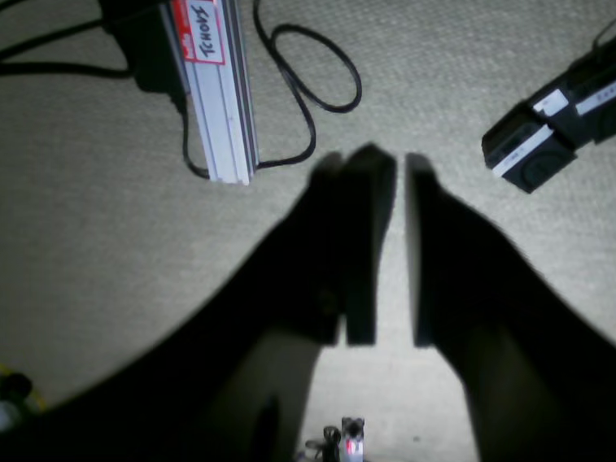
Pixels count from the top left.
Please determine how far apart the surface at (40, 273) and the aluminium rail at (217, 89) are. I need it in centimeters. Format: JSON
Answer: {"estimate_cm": 64.0}
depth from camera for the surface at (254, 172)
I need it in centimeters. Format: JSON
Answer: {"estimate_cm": 69.8}
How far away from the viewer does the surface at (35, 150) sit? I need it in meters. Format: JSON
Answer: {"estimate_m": 0.803}
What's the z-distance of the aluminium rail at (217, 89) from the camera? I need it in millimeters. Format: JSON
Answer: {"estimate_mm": 606}
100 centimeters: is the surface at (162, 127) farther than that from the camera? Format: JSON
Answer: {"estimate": false}
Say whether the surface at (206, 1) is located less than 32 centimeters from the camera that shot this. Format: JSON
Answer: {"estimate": false}
